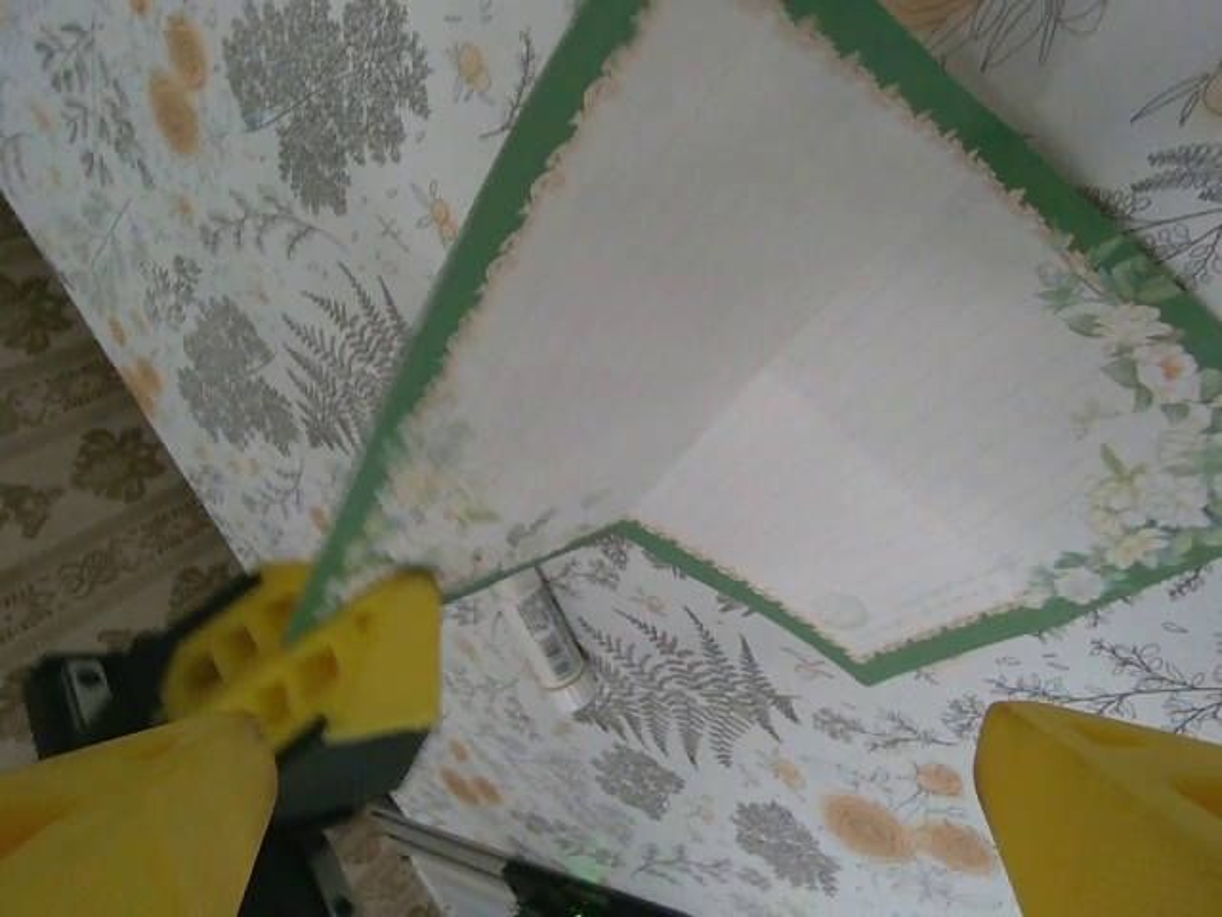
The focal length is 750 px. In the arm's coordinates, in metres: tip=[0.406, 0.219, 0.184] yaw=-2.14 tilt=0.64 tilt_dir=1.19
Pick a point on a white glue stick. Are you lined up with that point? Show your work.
White glue stick: pixel (524, 597)
Going straight down, the gripper lands at: (956, 339)
Gap right in the image ≈ -0.167 m
Gap up in the image ≈ -0.172 m
Image right, in the arm's axes = (cos(yaw), sin(yaw)) = (cos(-2.14), sin(-2.14)) = (-0.539, -0.842)
Image up, in the arm's axes = (-sin(yaw), cos(yaw)) = (0.842, -0.539)
Move = gap right · image right + gap up · image up = -0.167 · (-0.539, -0.842) + (-0.172) · (0.842, -0.539) = (-0.055, 0.233) m
New position = tip + move = (0.406, 0.219) + (-0.055, 0.233) = (0.351, 0.452) m
Length of the move = √((-0.055)² + 0.233²) = 0.239 m
Lined up (within 0.02 m)? 0.239 ≥ 0.02, so no
